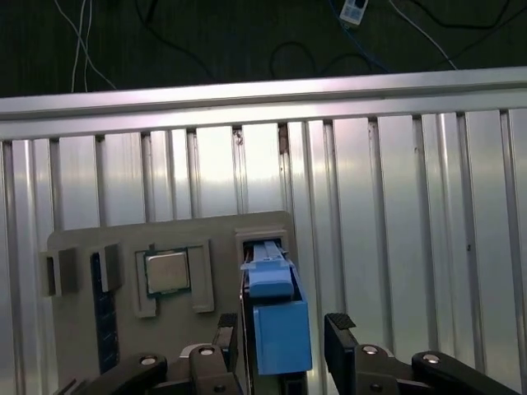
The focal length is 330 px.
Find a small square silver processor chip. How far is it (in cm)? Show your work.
Position in the image: (167, 267)
Opposite edges: (147, 274), (187, 270)
Apparent size = sqrt((187 - 147)^2 + (274 - 270)^2) = 40 px
Actual size: about 3.2 cm
Distance from the camera = focal length * actual size / apparent size = 330 * 3.2 / 40 = 26.4 cm
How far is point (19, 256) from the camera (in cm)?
28.0
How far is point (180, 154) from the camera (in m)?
0.29
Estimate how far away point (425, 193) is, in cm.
29.1
